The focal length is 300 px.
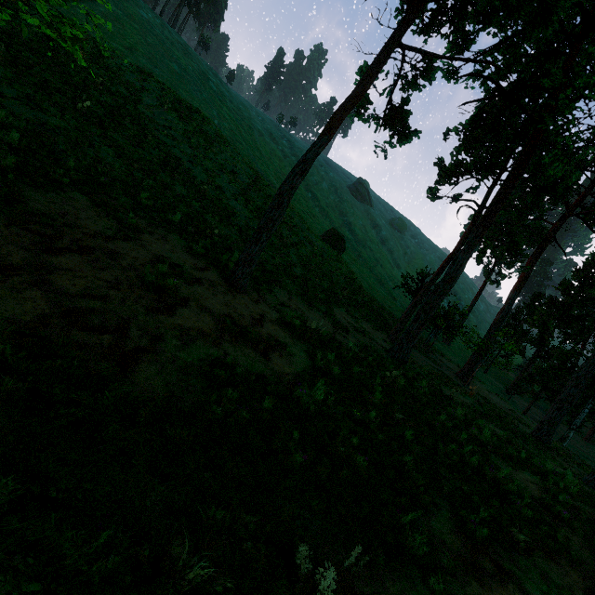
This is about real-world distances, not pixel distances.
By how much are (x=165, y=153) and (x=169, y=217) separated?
30.9 ft

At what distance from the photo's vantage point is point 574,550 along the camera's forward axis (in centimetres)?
577

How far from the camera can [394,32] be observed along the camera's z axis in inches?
405

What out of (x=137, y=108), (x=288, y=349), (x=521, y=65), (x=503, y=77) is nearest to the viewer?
(x=288, y=349)

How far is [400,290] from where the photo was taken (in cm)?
6638

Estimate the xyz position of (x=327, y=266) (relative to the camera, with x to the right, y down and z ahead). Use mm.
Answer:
(3136, -3232, 30875)

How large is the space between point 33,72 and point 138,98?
10262mm

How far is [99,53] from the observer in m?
25.0

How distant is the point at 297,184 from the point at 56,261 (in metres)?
7.63

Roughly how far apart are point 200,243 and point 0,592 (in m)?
10.5

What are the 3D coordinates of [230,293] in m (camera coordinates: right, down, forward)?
(-2.12, -0.13, 9.38)

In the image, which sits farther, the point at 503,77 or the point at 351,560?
the point at 503,77

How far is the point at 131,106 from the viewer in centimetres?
2047

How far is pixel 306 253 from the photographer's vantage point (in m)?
27.3

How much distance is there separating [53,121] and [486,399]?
3209 cm

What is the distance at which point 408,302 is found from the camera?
64250 mm

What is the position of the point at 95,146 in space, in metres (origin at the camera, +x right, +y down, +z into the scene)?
(-8.92, -6.67, 13.12)

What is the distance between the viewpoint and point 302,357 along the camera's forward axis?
768cm

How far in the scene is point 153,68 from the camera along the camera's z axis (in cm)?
3234

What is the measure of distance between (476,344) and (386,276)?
142ft

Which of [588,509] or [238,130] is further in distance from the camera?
[238,130]

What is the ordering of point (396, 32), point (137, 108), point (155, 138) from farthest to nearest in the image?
point (137, 108)
point (155, 138)
point (396, 32)
